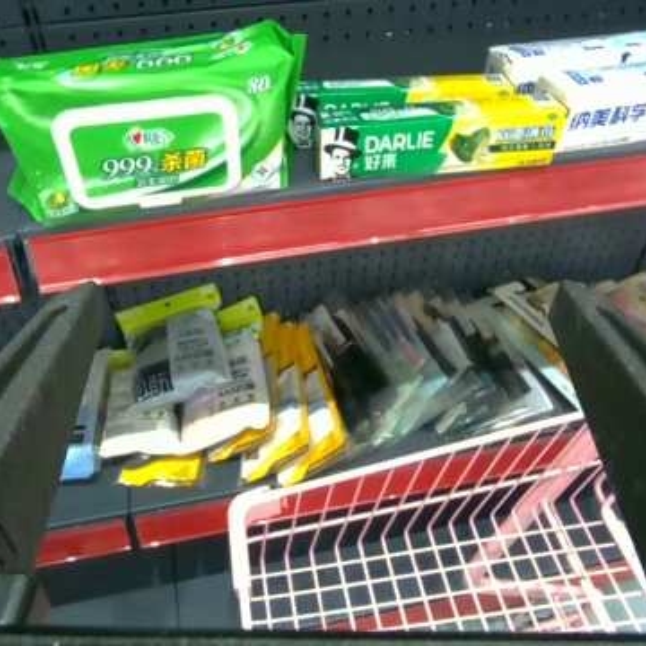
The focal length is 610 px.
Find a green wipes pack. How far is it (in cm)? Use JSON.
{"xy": [142, 124], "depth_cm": 37.7}
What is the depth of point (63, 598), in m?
1.04
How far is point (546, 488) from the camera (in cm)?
62.7
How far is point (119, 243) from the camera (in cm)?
43.3
